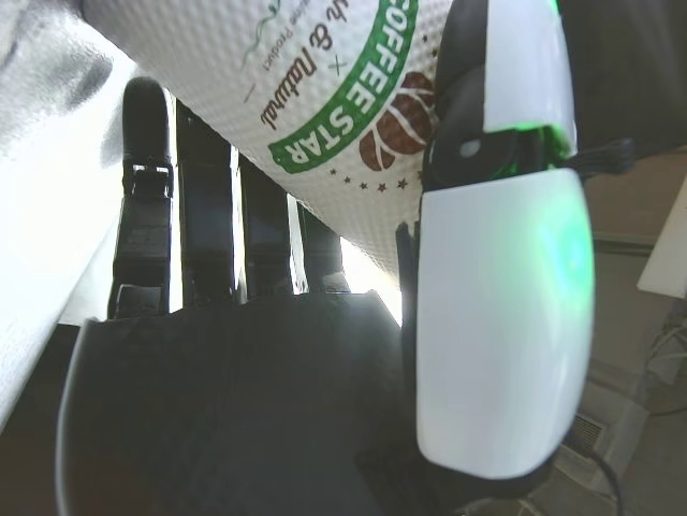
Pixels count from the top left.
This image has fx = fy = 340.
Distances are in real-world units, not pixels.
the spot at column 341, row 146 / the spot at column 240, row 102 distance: 2.5cm.
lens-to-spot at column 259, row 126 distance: 8.2cm.
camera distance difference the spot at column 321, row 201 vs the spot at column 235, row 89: 2.1cm.
